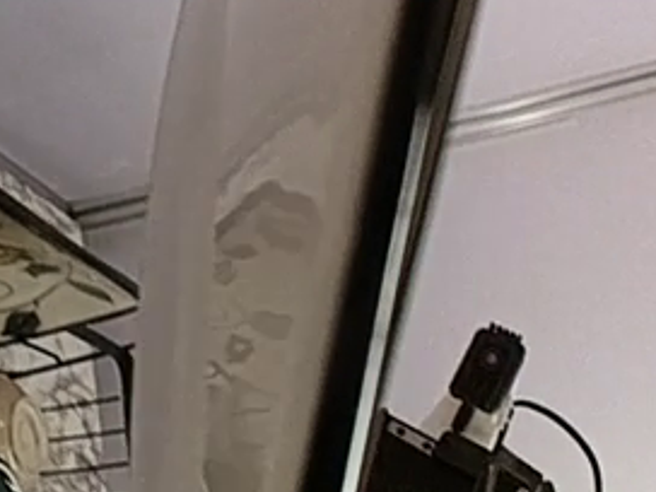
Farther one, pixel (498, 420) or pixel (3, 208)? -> Pixel (498, 420).
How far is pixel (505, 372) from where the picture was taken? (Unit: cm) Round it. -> 52 cm.
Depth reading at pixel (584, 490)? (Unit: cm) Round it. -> 87 cm.
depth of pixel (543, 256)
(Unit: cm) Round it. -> 94 cm.
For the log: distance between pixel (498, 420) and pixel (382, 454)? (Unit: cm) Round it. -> 8 cm.
